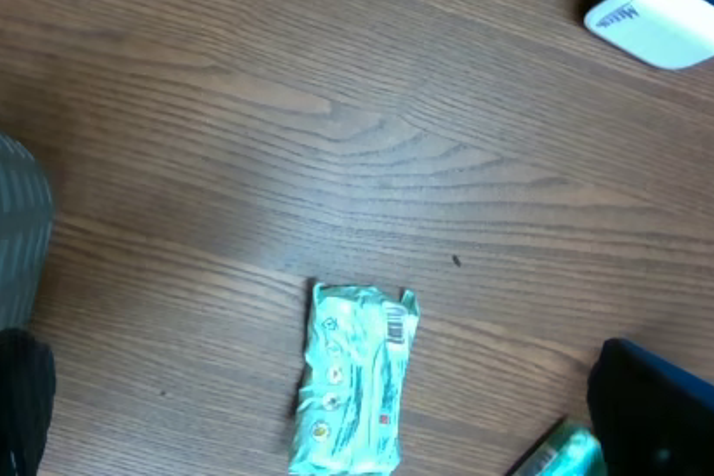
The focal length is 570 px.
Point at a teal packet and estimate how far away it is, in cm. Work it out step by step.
Pixel: (360, 322)
Endpoints: (304, 376), (402, 388)
Apparent size = √((402 − 304)² + (388 − 376)²) = 99 px
Physical size ≈ 6.5 cm
Depth = focal length × physical size / apparent size = 570 × 6.5 / 99 = 37.4 cm
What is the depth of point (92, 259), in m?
0.369
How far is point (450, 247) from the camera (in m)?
0.407
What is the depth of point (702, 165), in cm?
44.1
